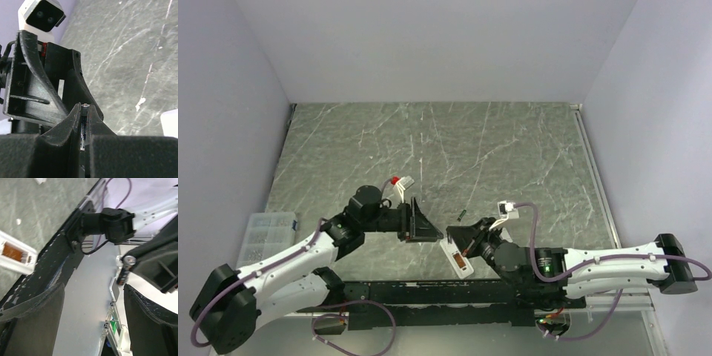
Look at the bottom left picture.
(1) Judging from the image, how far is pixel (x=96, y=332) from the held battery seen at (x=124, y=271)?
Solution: Going straight from pixel (x=96, y=332) to the held battery seen at (x=124, y=271) covers 55.9 cm.
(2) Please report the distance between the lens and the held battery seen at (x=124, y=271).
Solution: The held battery seen at (x=124, y=271) sits 14.9 cm from the camera.
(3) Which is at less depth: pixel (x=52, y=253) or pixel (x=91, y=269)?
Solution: Checking pixel (x=52, y=253) against pixel (x=91, y=269), the one with less depth is pixel (x=52, y=253).
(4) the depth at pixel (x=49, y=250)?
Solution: The camera sees pixel (x=49, y=250) at a depth of 36.2 cm.
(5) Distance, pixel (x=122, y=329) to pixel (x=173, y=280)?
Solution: distance from pixel (x=122, y=329) to pixel (x=173, y=280) is roughly 88.0 cm
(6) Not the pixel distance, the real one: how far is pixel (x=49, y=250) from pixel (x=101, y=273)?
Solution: The distance from pixel (x=49, y=250) to pixel (x=101, y=273) is 33.9 cm.
